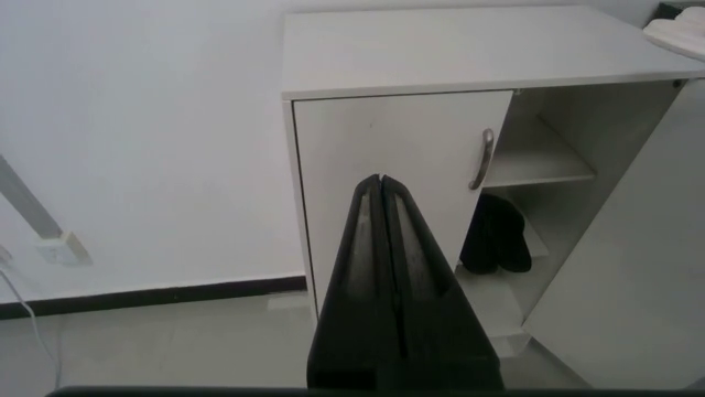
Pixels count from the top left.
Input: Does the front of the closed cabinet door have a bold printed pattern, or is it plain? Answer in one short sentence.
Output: The closed cabinet door is plain white with no bold printed pattern.
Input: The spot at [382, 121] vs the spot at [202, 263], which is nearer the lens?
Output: the spot at [382, 121]
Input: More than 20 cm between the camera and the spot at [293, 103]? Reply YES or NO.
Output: YES
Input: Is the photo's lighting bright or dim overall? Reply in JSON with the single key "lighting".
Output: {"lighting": "dim"}
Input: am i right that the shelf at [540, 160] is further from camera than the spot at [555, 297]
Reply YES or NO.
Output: NO
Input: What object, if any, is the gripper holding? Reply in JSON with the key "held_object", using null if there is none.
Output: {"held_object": null}
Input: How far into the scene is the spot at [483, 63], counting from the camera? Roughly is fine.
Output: ~40 cm
